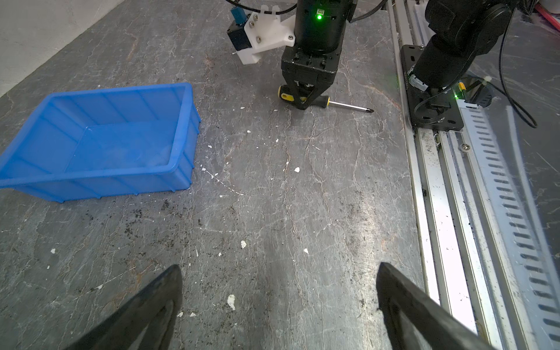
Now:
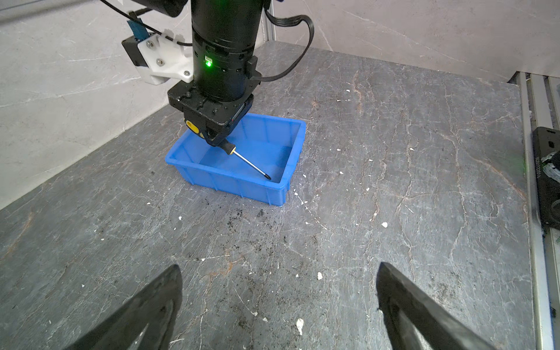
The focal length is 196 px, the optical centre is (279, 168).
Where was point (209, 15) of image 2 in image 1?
moved
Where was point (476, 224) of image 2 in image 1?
[369, 143]
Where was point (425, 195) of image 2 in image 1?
[328, 130]
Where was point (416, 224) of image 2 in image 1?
[324, 159]
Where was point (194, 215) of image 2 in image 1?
[74, 239]
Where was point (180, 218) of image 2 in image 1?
[54, 250]
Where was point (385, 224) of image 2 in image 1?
[297, 169]
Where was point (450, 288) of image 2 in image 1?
[356, 205]
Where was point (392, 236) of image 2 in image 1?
[304, 178]
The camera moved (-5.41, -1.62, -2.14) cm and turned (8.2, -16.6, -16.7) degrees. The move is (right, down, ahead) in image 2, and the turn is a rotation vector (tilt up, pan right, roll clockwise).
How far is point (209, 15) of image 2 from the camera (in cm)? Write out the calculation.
In image 1: it moved, so can't triangulate
Depth ~ 16.0 cm
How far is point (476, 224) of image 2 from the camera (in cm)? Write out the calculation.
In image 1: (369, 143)
Lens distortion: small
With the camera's turn undone = (369, 143) rotated by (-8.2, 16.6, 16.7) degrees = (450, 211)
Shift in x = 450 - 476 = -26 px
Pixels from centre = 450 - 279 = 171 px
Depth = (focal length * move right - pixels from centre * move ahead) / shift = (196 * (-5.41) - 171 * (-2.14)) / (-26) = (-1060.36 - (-365.94)) / (-26) = -694.42 / (-26) = 26.7 cm
